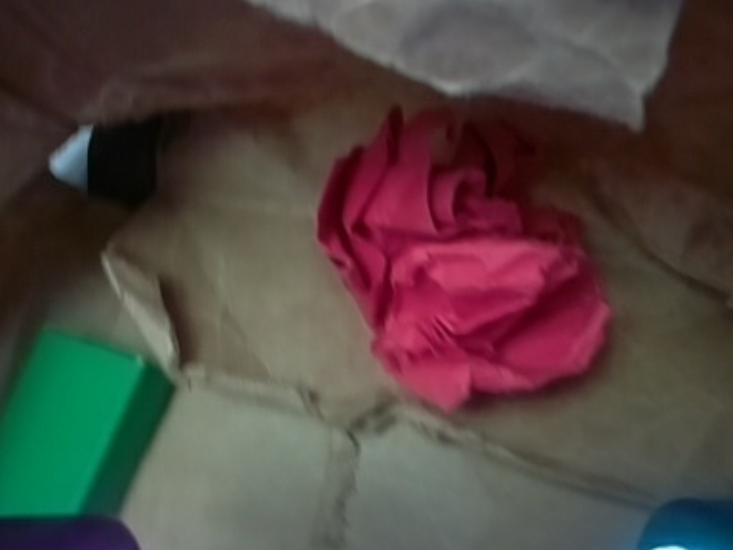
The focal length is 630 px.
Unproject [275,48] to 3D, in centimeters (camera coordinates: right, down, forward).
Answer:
(-1.8, -4.4, 12.5)

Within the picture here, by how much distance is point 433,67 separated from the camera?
6.7 centimetres

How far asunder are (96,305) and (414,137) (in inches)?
3.68

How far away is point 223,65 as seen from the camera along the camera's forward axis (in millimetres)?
125

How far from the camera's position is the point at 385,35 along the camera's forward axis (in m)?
0.064

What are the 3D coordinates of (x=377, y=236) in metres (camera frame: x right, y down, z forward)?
(0.002, -0.007, 0.121)

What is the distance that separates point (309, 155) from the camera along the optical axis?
0.160 metres

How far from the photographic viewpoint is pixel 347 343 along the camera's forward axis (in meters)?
0.143

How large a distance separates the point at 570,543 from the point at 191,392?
90 mm

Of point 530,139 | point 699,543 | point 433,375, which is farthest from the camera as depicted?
point 530,139

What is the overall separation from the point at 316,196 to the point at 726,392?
10.4 centimetres

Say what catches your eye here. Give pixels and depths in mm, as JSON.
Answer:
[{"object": "flat green block", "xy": [56, 427], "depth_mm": 133}, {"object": "crumpled brown paper bag", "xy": [465, 482], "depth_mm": 130}]

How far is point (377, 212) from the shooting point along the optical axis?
4.58 inches

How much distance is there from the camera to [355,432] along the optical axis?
0.137m

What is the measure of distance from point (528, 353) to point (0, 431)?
0.375ft

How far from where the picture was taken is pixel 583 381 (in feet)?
0.425

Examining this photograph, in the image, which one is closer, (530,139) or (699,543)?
(699,543)

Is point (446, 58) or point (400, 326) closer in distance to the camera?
point (446, 58)
